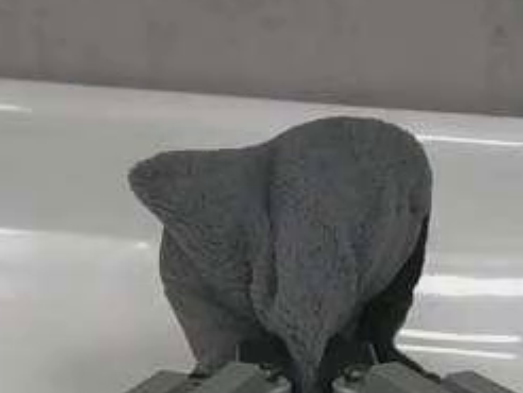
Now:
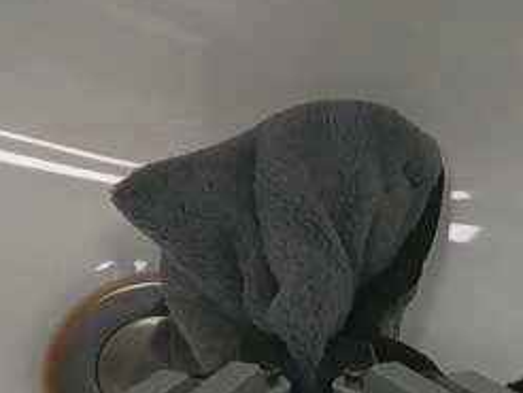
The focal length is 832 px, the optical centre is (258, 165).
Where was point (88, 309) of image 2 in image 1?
out of view
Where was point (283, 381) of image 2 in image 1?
moved
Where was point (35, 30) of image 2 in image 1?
out of view
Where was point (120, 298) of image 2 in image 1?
out of view
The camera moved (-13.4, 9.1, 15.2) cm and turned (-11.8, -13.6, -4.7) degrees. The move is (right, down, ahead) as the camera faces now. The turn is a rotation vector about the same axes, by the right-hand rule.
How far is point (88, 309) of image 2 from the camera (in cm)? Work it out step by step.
Match in image 1: out of view, so can't triangulate
Depth by eye: about 24.9 cm
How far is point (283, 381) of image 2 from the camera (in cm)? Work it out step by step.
Match in image 1: it moved, so can't triangulate
Depth by eye: about 16.3 cm
